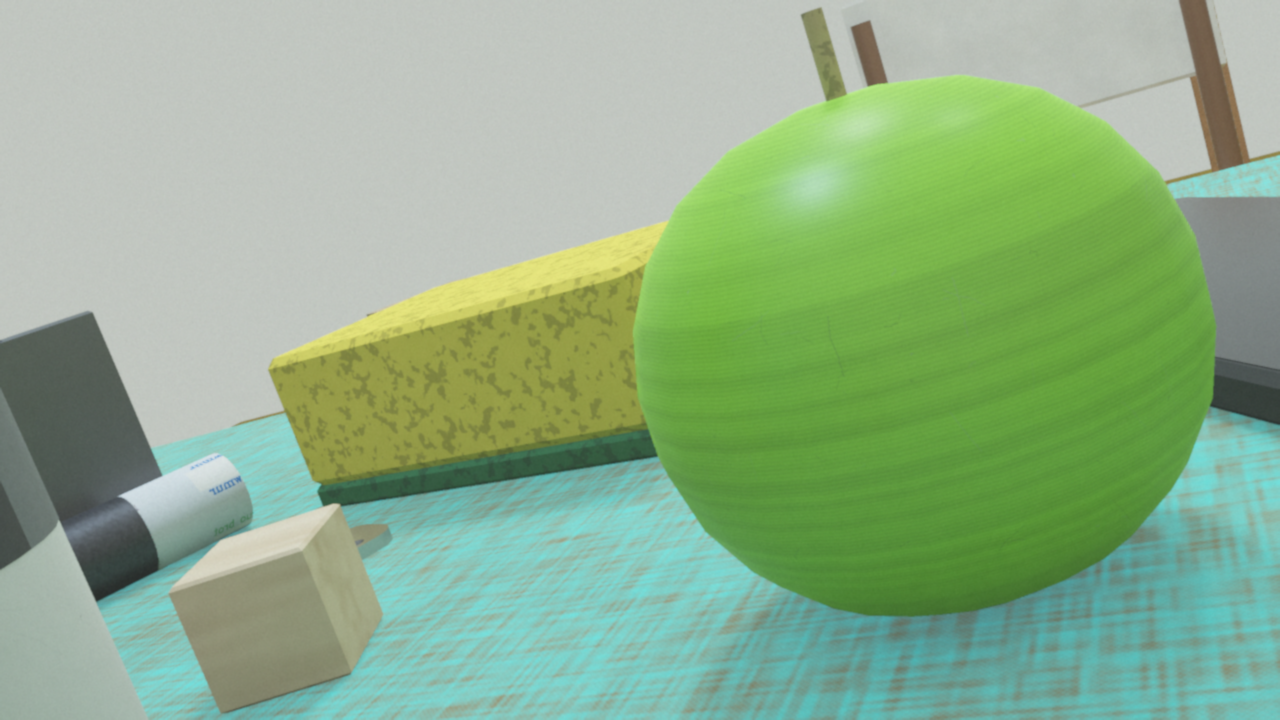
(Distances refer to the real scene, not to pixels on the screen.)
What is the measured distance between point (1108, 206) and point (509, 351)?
0.516 ft

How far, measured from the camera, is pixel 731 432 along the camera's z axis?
0.386 ft

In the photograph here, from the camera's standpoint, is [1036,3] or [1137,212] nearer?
[1137,212]

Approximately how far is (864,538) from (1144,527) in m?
0.05

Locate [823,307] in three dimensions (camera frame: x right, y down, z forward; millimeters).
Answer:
(17, -5, 110)

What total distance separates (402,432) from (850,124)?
17.7cm

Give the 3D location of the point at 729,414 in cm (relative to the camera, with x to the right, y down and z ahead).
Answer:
(0.9, 0.5, 11.7)

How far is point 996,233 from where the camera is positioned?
10.8 centimetres

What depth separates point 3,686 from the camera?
0.435 feet

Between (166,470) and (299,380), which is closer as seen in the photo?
(299,380)

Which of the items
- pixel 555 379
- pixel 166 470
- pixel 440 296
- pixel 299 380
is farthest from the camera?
pixel 166 470

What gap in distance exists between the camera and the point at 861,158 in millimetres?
115

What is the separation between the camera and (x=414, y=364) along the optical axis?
26.5 cm

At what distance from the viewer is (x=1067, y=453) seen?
0.11 metres

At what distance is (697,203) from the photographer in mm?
128

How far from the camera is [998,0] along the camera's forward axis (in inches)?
57.00

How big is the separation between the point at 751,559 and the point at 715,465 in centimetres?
1.4
